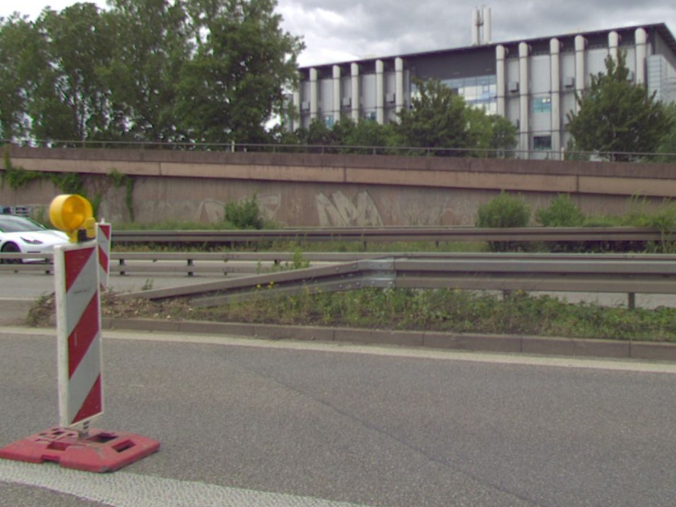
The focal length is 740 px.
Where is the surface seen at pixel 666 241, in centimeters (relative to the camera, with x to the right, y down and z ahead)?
(727, -25, 1595)

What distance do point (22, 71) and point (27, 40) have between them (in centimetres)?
286

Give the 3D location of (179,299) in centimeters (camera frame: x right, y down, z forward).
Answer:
(-292, 80, 1422)

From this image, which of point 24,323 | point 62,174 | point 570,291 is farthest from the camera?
point 62,174

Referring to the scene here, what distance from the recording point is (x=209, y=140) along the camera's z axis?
58.3 meters

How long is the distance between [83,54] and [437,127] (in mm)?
37835

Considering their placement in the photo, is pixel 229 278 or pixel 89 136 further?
pixel 89 136

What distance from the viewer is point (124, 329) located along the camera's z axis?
30.4 feet

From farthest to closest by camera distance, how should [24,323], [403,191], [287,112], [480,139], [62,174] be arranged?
[287,112] > [480,139] > [62,174] > [403,191] > [24,323]

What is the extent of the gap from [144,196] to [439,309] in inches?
1252

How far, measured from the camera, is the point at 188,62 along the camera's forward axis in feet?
177

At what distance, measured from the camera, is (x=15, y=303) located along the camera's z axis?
14893 millimetres

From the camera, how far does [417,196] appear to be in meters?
31.5

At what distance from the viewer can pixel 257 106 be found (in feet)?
153

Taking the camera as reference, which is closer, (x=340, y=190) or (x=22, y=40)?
(x=340, y=190)

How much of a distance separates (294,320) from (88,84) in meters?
58.7

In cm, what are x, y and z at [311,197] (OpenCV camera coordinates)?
(-114, -248, 3374)

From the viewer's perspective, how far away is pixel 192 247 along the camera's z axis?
2169cm

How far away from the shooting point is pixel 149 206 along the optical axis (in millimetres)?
37730

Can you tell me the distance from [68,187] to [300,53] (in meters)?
24.5

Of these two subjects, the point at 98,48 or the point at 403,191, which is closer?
the point at 403,191

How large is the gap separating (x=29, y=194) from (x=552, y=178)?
27.9 m

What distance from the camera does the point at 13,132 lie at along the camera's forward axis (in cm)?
6882
